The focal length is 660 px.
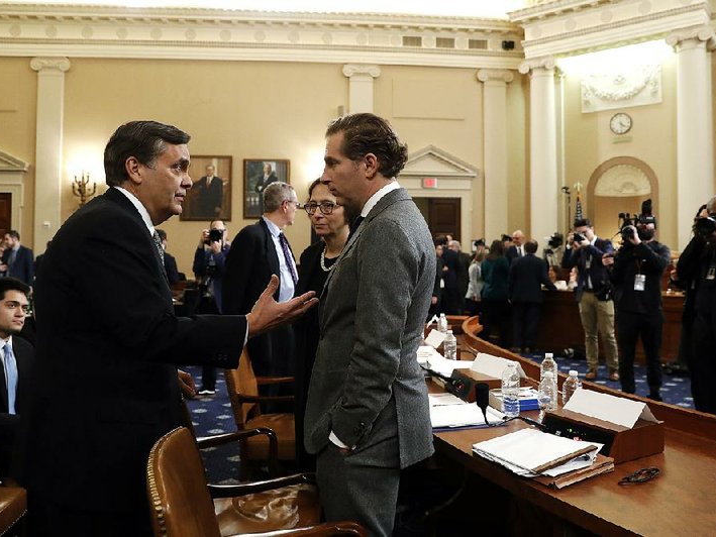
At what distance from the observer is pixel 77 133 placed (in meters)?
12.3

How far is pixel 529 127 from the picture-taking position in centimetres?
1297

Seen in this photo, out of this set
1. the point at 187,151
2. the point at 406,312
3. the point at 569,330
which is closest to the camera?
the point at 406,312

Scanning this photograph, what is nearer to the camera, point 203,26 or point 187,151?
point 187,151

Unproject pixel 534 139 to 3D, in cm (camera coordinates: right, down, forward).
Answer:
(339, -247, 1251)

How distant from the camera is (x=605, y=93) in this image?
40.3 ft

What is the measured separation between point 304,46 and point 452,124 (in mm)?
3219

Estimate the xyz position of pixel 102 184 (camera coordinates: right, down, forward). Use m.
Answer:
(-4.68, -1.54, 12.17)

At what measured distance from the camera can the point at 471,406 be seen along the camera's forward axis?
2316mm

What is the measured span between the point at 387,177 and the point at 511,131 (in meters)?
12.0

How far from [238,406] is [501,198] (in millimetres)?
10640

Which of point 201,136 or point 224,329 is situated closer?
point 224,329

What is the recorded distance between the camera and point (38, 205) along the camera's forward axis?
1216 cm

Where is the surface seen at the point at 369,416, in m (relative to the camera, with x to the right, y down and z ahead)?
(0.03, 0.34, 1.50)

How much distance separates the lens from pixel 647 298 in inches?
213

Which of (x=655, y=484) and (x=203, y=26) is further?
(x=203, y=26)

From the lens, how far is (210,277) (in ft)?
23.1

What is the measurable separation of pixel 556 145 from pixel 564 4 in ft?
8.44

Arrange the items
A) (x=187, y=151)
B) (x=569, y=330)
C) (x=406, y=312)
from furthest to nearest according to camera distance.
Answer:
(x=569, y=330) → (x=187, y=151) → (x=406, y=312)

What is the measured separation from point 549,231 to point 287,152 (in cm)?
519

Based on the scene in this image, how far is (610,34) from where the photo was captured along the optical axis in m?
11.6

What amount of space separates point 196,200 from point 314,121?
2.68m

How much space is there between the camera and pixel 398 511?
278 cm
